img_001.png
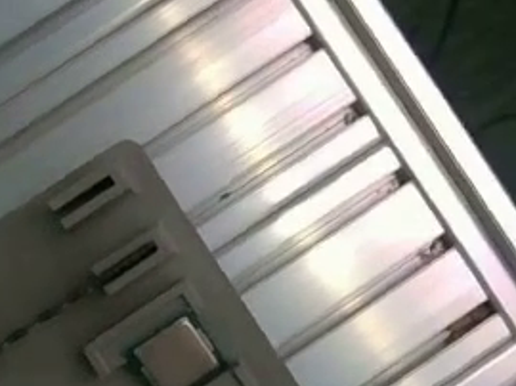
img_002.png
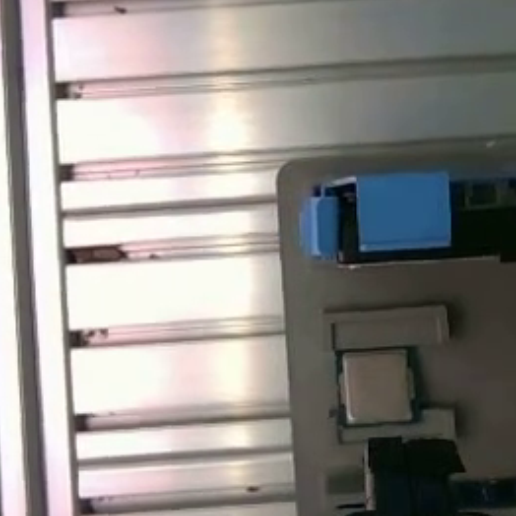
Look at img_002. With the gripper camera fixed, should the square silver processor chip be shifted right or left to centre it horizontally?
left

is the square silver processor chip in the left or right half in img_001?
left

